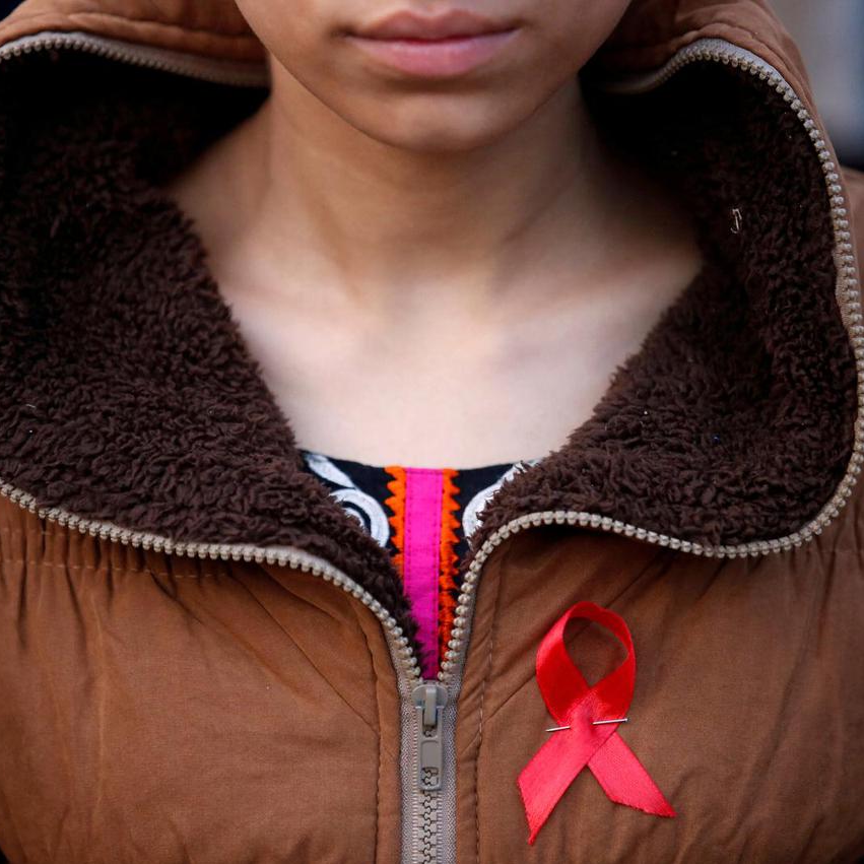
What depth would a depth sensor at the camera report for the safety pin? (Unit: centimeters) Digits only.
64.0
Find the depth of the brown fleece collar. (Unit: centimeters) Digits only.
66.4
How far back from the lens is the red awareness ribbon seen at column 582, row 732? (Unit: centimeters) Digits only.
63.9
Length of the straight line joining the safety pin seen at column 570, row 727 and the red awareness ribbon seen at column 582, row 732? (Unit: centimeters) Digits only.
0.4
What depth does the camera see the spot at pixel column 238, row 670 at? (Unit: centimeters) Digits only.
64.5
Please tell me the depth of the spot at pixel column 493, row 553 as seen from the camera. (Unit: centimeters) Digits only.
64.1
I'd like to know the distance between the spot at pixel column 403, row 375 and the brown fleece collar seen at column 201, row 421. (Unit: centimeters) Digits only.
6.6
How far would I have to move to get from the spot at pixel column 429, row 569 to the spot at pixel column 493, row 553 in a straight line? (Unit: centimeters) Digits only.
2.5
